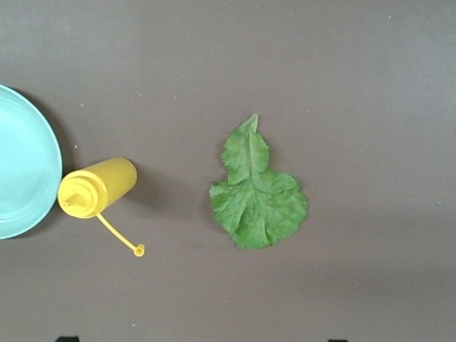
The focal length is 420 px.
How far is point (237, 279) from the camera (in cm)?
57.3
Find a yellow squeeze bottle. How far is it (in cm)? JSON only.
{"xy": [88, 189], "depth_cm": 39.3}
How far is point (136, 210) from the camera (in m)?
0.552
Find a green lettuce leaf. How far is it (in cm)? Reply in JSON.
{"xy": [260, 205], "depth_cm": 54.3}
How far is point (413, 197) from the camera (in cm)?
55.0
